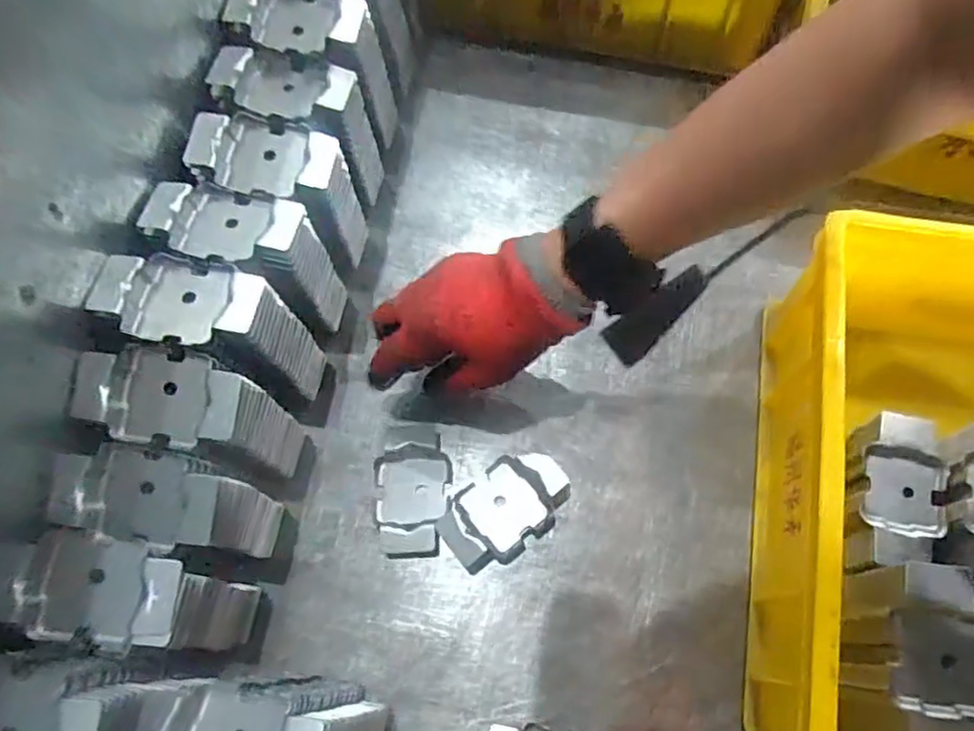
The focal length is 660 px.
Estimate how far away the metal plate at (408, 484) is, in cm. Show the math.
Endpoints: (412, 425), (414, 559)
True span ≈ 9.5 cm
Span in the image = √((414 − 412)² + (559 − 425)²) = 134 px
Depth = focal length × true span ÷ span in the image = 660 × 9.5 ÷ 134 = 46.8 cm
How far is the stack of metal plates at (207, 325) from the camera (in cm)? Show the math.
Endpoints: (95, 274), (327, 364)
True span ≈ 15.8 cm
Span in the image = √((327 − 95)² + (364 − 274)²) = 249 px
Depth = focal length × true span ÷ span in the image = 660 × 15.8 ÷ 249 = 41.9 cm
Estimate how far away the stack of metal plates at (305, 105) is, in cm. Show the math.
Endpoints: (216, 55), (384, 172)
True span ≈ 15.3 cm
Span in the image = √((384 − 216)² + (172 − 55)²) = 205 px
Depth = focal length × true span ÷ span in the image = 660 × 15.3 ÷ 205 = 49.3 cm
